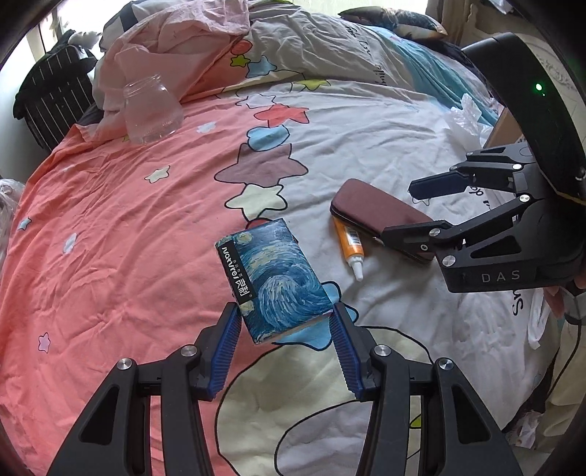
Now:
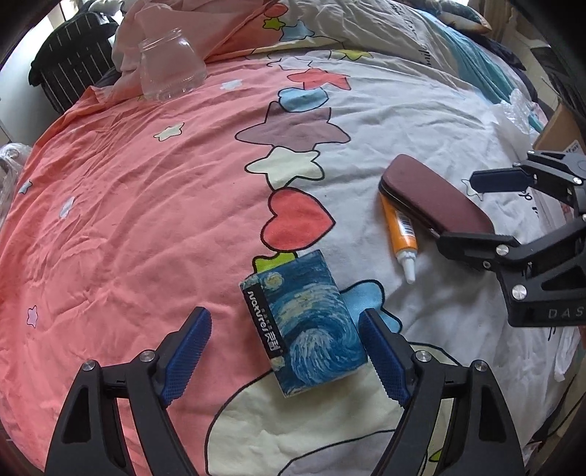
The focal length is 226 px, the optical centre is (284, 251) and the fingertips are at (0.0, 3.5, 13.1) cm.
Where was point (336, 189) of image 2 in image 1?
[297, 215]
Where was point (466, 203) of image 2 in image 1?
[408, 211]
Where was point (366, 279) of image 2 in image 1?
[324, 281]
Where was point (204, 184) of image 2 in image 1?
[193, 220]
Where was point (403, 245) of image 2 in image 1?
[351, 252]
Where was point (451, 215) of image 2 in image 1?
[392, 222]
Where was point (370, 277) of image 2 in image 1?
[327, 279]
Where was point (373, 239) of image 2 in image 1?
[328, 251]
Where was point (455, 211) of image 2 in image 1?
[396, 219]
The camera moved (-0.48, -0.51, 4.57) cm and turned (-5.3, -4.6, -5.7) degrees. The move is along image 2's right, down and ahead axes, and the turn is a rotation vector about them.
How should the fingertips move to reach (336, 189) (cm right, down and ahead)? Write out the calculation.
Match in image 1: (297, 215)
Lens distortion: too large to triangulate
Estimated depth ≈ 15.5 cm
Right of the camera ≈ 3.7 cm
Down from the camera ≈ -4.4 cm
Offset = (right, down, depth) - fingertips = (3.7, -4.4, 15.5) - (0.0, 3.5, 13.1) = (3.7, -7.9, 2.4) cm
Between the fingers? no
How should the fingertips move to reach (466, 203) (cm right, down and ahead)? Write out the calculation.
Match in image 1: (408, 211)
Lens distortion: too large to triangulate
Estimated depth ≈ 12.7 cm
Right of the camera ≈ 13.7 cm
Down from the camera ≈ -3.6 cm
Offset = (right, down, depth) - fingertips = (13.7, -3.6, 12.7) - (0.0, 3.5, 13.1) = (13.7, -7.1, -0.4) cm
Between the fingers? no
